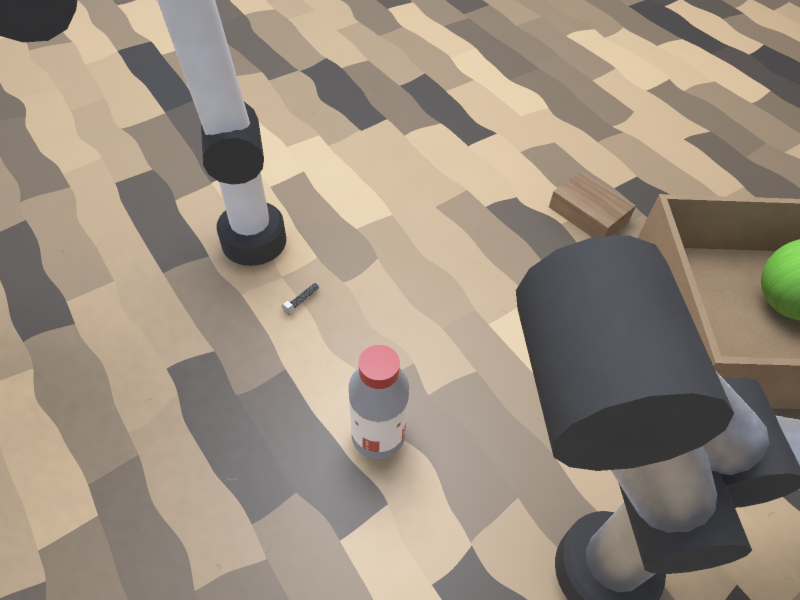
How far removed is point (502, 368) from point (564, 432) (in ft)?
1.329

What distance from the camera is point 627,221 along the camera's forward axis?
0.715m

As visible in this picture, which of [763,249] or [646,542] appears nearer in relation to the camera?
[646,542]

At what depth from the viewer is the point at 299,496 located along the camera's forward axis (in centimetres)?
51.7

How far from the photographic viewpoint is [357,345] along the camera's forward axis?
607 millimetres

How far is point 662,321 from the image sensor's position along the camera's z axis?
0.196 m

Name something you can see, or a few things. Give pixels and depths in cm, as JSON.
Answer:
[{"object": "block", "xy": [591, 206], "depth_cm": 69.6}]

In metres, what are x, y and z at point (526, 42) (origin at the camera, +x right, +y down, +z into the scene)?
(0.189, -0.384, 0.940)

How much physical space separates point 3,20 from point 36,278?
403mm

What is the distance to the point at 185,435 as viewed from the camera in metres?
0.545

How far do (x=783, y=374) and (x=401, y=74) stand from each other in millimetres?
606

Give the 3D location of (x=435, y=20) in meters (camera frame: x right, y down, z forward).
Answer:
(0.055, -0.430, 0.969)

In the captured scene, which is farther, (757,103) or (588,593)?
(757,103)

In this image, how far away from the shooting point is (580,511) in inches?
20.35

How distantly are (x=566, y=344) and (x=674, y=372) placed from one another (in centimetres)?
3.3

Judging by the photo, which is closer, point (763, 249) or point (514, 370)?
point (514, 370)

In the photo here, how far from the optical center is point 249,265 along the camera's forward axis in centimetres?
65.7

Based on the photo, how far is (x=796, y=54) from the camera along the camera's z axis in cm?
94.4
